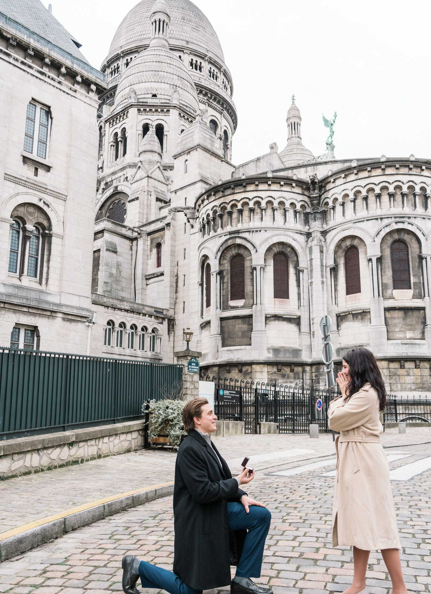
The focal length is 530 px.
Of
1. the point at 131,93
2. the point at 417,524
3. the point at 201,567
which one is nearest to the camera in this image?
the point at 201,567

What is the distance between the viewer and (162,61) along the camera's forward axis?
54.4 metres

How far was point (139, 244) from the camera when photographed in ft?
131

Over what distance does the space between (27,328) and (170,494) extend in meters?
13.4

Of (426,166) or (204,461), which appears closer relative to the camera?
(204,461)

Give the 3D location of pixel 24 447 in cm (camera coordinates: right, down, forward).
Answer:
(-328, 259, 919)

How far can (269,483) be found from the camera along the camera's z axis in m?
9.21

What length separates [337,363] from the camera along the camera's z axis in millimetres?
27877

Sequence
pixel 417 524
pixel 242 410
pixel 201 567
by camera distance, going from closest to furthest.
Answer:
1. pixel 201 567
2. pixel 417 524
3. pixel 242 410

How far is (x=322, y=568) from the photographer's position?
4.78 meters

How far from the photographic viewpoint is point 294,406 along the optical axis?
22089 mm

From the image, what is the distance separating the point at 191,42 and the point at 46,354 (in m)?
64.1

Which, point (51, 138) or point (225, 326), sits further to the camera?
point (225, 326)

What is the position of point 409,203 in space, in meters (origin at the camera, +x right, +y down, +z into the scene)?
(10.54, -5.09, 28.79)

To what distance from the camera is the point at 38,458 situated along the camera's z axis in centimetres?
955

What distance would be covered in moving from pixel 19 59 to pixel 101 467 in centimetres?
1726

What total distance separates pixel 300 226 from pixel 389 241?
5280 mm

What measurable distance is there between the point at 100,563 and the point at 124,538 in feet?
2.77

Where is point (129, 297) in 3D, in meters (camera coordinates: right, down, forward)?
(-6.40, 0.04, 39.68)

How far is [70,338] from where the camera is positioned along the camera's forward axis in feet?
70.0

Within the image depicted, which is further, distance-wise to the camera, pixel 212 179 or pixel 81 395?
pixel 212 179

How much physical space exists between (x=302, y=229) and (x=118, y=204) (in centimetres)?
2241

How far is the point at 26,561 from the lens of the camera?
203 inches
